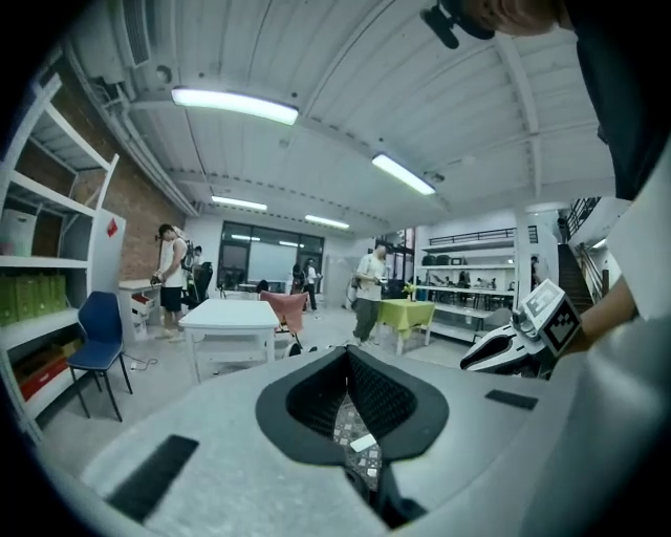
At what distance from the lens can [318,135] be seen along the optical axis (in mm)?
1484

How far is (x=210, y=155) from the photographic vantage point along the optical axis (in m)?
1.817

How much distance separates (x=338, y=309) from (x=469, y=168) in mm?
4820

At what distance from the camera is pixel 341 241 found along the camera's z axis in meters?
5.995

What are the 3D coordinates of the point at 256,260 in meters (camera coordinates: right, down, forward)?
(-2.697, -0.270, 4.672)

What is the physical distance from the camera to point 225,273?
424.8 cm

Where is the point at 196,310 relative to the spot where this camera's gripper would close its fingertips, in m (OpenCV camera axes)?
(-1.030, 0.243, 0.760)

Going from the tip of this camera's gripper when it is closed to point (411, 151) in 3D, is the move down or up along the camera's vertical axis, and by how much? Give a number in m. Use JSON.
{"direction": "up", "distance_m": 1.689}

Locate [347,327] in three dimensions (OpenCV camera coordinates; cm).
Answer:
(13.6, 126.8, 329.0)

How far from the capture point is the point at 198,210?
3.432 metres

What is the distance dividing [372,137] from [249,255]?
454.1 centimetres

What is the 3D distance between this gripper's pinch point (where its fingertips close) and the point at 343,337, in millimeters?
2878

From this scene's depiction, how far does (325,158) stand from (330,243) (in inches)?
146.71

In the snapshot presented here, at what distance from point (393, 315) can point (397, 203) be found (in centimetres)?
253.8

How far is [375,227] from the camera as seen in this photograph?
4805mm

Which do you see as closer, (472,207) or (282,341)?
(282,341)

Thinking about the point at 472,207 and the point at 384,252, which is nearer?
the point at 384,252

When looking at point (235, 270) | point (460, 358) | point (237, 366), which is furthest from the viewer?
point (235, 270)

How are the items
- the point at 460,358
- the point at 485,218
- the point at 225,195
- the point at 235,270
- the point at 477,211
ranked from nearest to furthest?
the point at 460,358, the point at 477,211, the point at 225,195, the point at 235,270, the point at 485,218

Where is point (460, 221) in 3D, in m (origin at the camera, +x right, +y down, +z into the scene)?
(6.069, -2.408, 6.754)

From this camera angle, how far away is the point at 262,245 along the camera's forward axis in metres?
4.742

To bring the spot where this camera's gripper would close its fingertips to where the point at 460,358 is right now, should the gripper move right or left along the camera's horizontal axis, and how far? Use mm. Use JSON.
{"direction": "right", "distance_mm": 1781}

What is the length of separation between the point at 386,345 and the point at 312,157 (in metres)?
3.249

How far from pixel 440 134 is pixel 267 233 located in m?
4.973

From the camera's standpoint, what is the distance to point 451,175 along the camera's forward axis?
209.8 centimetres

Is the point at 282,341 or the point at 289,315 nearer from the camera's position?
the point at 289,315

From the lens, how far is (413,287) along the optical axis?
238.1cm
